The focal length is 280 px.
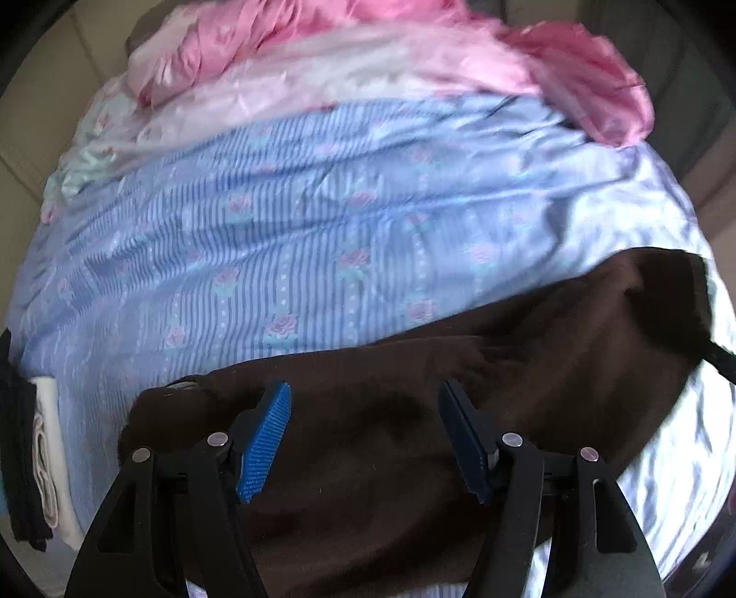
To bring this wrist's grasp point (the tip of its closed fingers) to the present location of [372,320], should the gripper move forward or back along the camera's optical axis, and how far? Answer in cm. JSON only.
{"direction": "forward", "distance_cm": 7.2}

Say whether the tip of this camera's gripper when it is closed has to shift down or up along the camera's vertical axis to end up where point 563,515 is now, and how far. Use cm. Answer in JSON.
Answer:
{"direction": "down", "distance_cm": 2.4}

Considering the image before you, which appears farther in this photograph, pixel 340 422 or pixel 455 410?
pixel 340 422

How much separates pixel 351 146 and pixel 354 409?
245 mm

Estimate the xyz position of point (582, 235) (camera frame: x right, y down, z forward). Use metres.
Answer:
(0.223, -0.078, 0.219)

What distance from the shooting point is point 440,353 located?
16.2 centimetres

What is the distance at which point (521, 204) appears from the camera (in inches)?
9.23

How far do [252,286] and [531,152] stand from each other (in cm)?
30.8

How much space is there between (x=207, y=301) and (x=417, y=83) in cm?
33.3

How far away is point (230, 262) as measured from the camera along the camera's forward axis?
8.78 inches

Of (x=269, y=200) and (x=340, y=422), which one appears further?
(x=269, y=200)

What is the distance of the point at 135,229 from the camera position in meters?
0.209

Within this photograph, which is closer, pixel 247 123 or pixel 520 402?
pixel 520 402

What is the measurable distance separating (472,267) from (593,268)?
14.1 cm

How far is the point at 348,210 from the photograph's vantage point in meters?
0.222

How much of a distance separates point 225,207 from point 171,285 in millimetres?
90

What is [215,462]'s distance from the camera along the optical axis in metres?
0.062

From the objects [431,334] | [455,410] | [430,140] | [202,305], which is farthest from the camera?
[430,140]

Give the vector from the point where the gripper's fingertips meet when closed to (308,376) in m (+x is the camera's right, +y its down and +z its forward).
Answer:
(-0.032, 0.003, 0.031)

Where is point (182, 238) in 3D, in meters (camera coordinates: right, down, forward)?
(-0.165, -0.067, 0.214)

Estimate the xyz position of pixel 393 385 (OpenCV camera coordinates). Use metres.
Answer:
(0.016, 0.041, 0.155)

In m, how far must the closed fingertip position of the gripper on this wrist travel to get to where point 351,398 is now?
0.027

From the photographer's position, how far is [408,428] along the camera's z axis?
0.469ft

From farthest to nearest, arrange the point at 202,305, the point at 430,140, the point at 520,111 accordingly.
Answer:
the point at 520,111, the point at 430,140, the point at 202,305

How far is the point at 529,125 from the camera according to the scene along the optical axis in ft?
0.909

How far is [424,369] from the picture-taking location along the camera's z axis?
0.158 meters

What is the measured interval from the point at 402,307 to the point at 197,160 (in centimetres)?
27.0
